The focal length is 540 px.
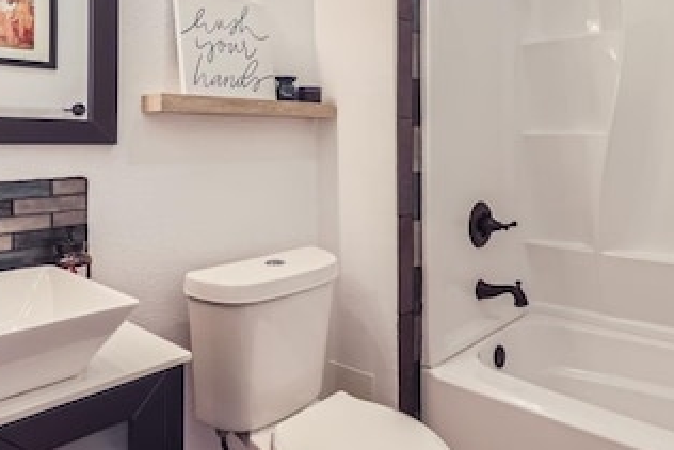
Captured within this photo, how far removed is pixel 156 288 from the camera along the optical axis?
5.12 feet

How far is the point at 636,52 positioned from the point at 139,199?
1885 millimetres

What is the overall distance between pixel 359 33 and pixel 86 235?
1022 millimetres

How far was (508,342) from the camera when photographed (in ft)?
7.11

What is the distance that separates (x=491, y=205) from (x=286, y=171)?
864mm

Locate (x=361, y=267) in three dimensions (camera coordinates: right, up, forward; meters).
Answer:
(0.09, -0.13, 1.88)

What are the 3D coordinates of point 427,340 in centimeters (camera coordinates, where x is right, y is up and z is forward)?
(31, -36, 184)

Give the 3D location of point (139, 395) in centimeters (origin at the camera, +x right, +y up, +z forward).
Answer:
(-35, -29, 106)

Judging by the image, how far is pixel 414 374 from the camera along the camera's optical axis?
1.85 m

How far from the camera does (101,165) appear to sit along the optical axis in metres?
1.40

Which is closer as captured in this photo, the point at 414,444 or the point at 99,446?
the point at 99,446

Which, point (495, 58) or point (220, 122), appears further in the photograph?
point (495, 58)

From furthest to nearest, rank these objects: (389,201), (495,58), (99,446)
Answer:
(495,58) → (389,201) → (99,446)

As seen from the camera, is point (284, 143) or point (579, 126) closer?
point (284, 143)

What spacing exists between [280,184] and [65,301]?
84 centimetres

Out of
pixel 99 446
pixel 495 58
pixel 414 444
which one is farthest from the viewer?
pixel 495 58

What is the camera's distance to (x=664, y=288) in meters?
2.06

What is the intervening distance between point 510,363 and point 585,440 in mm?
689

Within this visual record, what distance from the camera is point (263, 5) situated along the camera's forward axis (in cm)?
170

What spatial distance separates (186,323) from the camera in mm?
1648

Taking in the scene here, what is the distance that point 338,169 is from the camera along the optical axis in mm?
1887

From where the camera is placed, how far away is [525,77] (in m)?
2.27

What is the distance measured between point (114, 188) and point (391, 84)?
0.87 m
